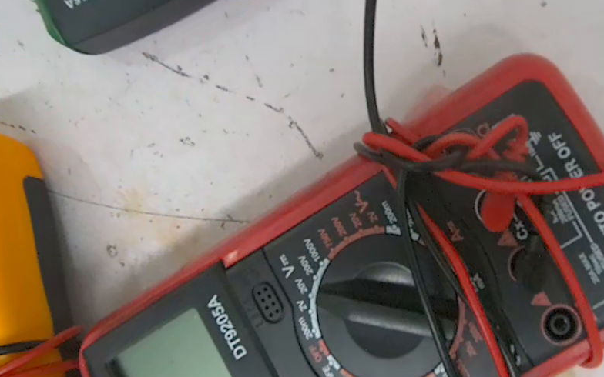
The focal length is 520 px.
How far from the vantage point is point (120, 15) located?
0.631 feet

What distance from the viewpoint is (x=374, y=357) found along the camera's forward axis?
0.161 metres

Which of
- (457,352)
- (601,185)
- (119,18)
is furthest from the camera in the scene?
(119,18)

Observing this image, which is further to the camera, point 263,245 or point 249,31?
point 249,31

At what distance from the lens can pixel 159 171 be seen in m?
0.217

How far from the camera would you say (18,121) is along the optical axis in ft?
0.765

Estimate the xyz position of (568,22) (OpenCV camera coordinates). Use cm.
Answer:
(9.6, -5.6, 17.1)

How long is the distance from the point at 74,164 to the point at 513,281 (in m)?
0.175

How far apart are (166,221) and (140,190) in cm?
1.6

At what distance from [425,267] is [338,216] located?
0.031m

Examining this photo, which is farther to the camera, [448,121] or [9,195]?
[9,195]

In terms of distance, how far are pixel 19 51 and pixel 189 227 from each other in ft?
0.318

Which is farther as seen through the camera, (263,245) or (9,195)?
(9,195)

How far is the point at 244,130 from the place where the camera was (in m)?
0.207

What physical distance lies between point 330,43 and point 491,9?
2.42 inches

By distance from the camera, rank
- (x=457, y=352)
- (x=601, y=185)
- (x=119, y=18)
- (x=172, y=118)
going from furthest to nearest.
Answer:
(x=172, y=118)
(x=119, y=18)
(x=457, y=352)
(x=601, y=185)

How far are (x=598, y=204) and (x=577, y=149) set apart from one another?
1.6 cm

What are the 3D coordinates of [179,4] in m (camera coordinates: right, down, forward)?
(-0.042, -0.063, 0.196)

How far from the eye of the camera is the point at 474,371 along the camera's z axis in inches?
6.00

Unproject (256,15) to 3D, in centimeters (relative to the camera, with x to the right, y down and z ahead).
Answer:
(-1.5, -6.3, 20.3)

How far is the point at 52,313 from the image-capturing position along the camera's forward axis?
20.8 centimetres

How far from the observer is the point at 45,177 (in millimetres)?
231

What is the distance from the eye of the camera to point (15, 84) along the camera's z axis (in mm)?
233
